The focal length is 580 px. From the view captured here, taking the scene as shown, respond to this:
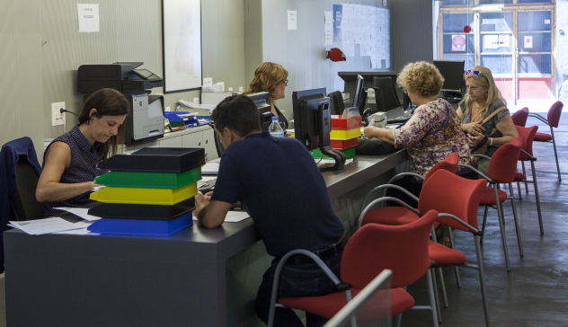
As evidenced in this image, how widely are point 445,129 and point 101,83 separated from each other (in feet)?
7.80

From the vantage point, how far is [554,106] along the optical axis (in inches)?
286

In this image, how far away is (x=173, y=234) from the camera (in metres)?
2.01

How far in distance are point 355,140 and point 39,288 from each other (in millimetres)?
2047

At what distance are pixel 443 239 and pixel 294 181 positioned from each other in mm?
1697

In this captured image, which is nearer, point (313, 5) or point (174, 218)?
point (174, 218)

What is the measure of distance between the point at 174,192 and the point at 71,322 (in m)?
0.62

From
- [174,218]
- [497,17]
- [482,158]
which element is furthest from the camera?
[497,17]

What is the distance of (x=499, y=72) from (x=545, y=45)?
1.03 meters

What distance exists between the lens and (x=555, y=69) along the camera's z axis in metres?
10.9

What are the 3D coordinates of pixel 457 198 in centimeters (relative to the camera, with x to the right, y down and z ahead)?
(83, 17, 277)

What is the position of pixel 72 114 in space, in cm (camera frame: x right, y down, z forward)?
(-152, -35, 418)

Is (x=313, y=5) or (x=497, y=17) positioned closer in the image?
(x=313, y=5)

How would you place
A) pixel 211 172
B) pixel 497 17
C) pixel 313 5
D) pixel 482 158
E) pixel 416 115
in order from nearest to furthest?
1. pixel 211 172
2. pixel 416 115
3. pixel 482 158
4. pixel 313 5
5. pixel 497 17

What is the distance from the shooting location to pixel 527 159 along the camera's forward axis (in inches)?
199

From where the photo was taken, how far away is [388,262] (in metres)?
2.03

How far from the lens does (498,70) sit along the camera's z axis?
10828 millimetres

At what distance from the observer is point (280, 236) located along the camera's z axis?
210 cm

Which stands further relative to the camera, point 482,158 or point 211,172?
point 482,158

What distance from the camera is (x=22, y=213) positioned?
8.27ft

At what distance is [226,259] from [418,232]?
2.23 ft

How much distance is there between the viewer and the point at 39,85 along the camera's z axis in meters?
3.21

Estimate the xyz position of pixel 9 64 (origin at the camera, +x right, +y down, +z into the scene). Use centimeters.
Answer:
(-142, -51, 300)
